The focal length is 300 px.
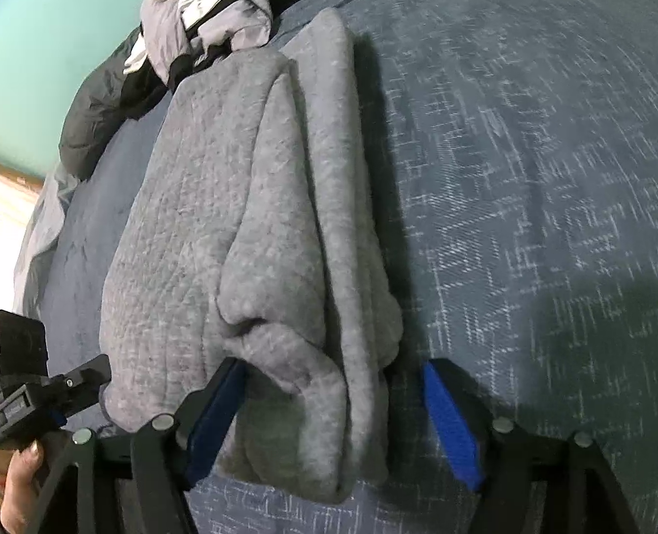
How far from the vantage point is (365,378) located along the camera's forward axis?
9.6 centimetres

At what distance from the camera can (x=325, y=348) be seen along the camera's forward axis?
10.6 cm

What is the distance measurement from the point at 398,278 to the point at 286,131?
90 mm

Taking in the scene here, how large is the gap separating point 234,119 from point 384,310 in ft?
0.481

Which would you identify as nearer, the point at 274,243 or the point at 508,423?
the point at 508,423

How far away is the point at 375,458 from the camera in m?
0.094

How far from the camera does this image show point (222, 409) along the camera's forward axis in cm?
8.7

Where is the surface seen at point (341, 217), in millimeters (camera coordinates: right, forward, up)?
(5, 117, 19)

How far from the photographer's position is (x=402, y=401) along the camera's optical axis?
0.364 feet

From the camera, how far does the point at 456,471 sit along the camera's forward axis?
0.209 ft

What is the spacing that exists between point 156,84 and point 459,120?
711 mm

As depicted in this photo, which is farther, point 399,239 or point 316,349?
point 399,239

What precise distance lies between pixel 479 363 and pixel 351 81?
0.159 meters

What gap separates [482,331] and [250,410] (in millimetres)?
96

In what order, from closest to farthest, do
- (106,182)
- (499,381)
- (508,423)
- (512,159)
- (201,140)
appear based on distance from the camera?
(508,423) → (499,381) → (512,159) → (201,140) → (106,182)

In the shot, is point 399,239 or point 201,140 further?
point 201,140

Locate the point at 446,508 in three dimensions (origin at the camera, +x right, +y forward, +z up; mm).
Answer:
(46, 83, -95)

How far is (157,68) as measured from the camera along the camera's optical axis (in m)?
0.436

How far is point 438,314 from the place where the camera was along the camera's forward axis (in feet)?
0.379

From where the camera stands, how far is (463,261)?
0.117 m

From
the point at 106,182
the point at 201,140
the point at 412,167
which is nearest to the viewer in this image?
the point at 412,167

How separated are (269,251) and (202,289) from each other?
4.5 centimetres

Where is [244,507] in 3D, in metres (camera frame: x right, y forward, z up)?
(-0.050, 0.127, -0.138)
